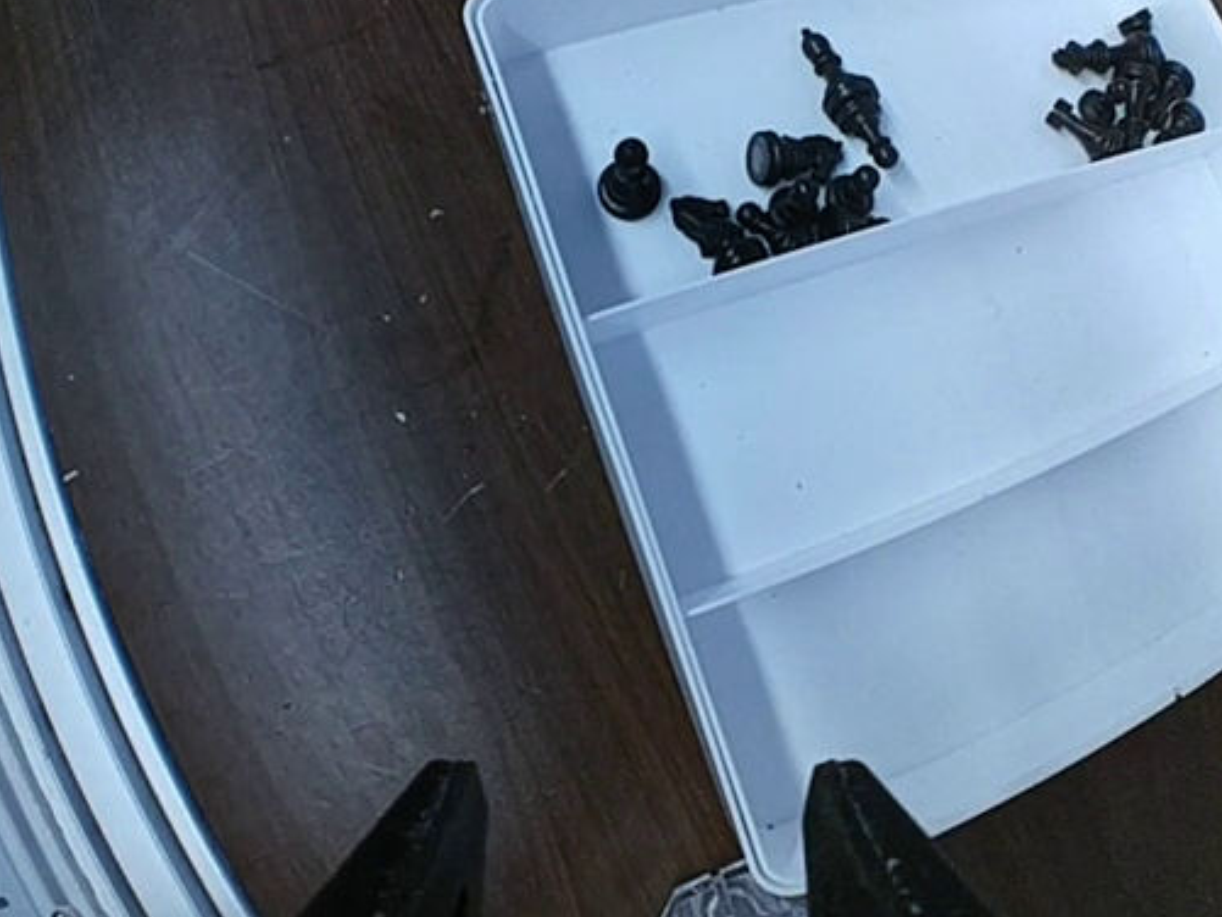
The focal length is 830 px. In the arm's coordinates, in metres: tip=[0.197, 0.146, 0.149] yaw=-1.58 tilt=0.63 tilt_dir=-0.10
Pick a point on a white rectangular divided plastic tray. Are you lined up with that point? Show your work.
White rectangular divided plastic tray: pixel (979, 469)
Spot straight below the gripper: (611, 658)
Error right in the picture ≈ 0.115 m
Error up in the picture ≈ 0.052 m
Picture right, in the arm's axes = (cos(yaw), sin(yaw)) = (cos(-1.58), sin(-1.58)) = (-0.009, -1.000)
Picture up, in the arm's axes = (-sin(yaw), cos(yaw)) = (1.000, -0.009)
Move = error right * picture right + error up * picture up = 0.115 * (-0.009, -1.000) + 0.052 * (1.000, -0.009) = (0.051, -0.115) m
New position = tip + move = (0.197, 0.146) + (0.051, -0.115) = (0.248, 0.031) m
Length of the move = sqrt(0.051^2 + (-0.115)^2) = 0.126 m
Lined up (within 0.02 m)? 0.126 >= 0.02, so no
